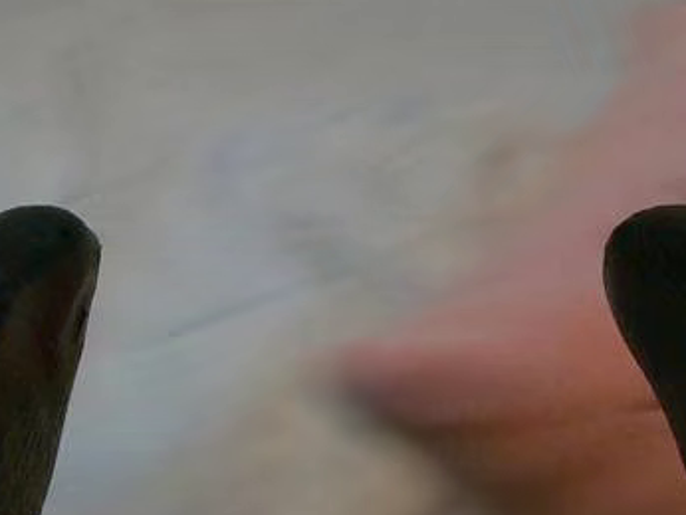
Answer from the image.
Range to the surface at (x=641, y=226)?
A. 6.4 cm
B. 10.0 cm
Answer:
B. 10.0 cm
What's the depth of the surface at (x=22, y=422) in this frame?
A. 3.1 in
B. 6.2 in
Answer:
A. 3.1 in
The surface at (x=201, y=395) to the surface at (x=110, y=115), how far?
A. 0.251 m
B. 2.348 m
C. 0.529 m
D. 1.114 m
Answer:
A. 0.251 m
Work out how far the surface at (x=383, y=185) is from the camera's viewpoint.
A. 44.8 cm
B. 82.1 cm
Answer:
A. 44.8 cm
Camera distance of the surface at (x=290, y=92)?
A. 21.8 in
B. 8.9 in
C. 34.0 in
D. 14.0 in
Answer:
A. 21.8 in
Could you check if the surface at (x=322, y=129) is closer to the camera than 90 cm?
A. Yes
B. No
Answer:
A. Yes
